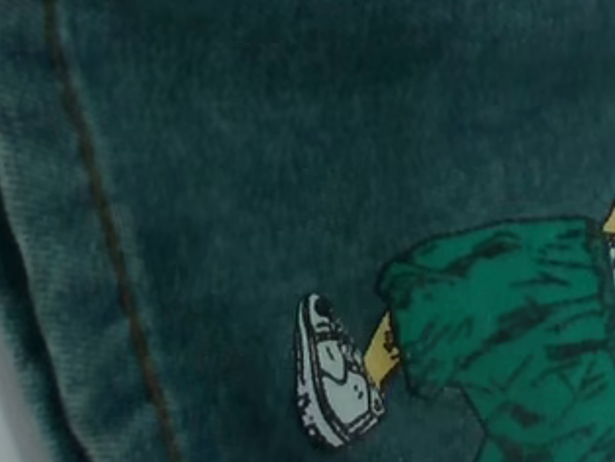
Tell me: the spot at column 143, row 77 or the cartoon basketball player at column 594, row 376, which is nearer the camera?
The spot at column 143, row 77.

How far does the camera sit from the spot at column 85, row 108, in meters?
~0.17 meters.

is the camera less than 0.4 meters away from the spot at column 249, row 421
Yes or no?
Yes.

Range to the spot at column 318, row 75, in meters?
~0.20 meters.

How far from the cartoon basketball player at column 594, row 376 is the spot at column 249, row 421, in meters?
~0.08 meters.

distance camera the spot at column 541, row 380
Report lengths in meters.
~0.23 meters.

Find out if the spot at column 91, row 351 is farther than 0.2 meters from the camera
Yes or no?
No.

